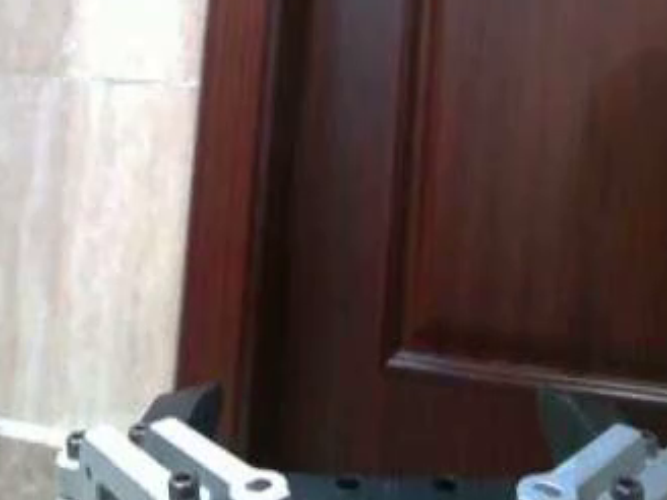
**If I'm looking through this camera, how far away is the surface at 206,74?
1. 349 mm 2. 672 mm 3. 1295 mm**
2. 672 mm

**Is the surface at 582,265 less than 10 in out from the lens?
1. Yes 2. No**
2. No

